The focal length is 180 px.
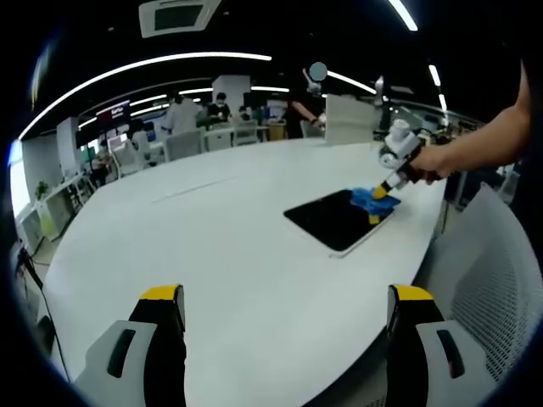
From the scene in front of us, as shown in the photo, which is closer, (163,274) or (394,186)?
(163,274)

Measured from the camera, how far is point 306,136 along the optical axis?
64.45 inches

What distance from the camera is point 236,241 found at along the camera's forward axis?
30.8 cm

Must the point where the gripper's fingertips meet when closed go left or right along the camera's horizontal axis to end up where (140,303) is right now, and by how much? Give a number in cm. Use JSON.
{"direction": "left", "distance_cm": 7.8}

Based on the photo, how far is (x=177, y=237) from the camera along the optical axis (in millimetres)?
311

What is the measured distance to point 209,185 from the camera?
550 millimetres

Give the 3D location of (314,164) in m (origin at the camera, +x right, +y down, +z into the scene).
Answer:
(0.138, -0.176, 0.726)

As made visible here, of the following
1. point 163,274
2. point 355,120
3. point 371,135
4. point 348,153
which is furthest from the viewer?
point 371,135

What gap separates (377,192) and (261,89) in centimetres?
589.1

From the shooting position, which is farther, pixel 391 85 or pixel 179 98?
pixel 391 85

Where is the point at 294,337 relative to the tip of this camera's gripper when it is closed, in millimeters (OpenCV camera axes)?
(18, 91, 34)

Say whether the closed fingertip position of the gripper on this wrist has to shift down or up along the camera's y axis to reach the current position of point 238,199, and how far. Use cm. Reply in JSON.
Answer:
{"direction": "up", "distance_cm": 7.0}

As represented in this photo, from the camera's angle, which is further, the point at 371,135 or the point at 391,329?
the point at 371,135

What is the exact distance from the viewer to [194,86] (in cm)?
435.1

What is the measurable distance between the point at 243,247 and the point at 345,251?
168mm

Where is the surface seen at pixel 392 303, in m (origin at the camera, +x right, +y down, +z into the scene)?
(0.066, 0.057, 0.081)

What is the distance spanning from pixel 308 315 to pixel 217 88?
6.316 meters

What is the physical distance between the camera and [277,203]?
1.419 feet

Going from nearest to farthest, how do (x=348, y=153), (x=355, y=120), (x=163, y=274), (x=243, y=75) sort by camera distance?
(x=163, y=274) → (x=348, y=153) → (x=355, y=120) → (x=243, y=75)

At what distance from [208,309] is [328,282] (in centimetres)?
16.3

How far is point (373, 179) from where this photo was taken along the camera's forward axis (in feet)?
1.931

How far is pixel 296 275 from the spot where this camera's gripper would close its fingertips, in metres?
0.127

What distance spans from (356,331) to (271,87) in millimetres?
6139

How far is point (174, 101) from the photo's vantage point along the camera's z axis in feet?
5.918

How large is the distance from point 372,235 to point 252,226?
0.772ft

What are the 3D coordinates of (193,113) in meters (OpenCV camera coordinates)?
(-1.228, -1.314, 2.050)

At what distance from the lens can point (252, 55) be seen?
11.652 ft
